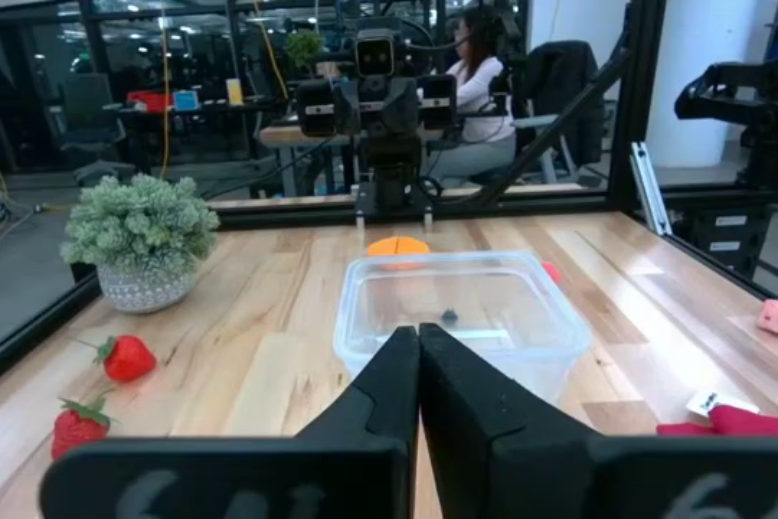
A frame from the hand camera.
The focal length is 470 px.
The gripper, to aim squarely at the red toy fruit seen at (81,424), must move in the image down.
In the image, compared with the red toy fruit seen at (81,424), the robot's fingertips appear higher.
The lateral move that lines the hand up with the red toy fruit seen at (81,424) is 20.8 centimetres left.
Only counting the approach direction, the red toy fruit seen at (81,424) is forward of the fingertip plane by 16.1 centimetres.
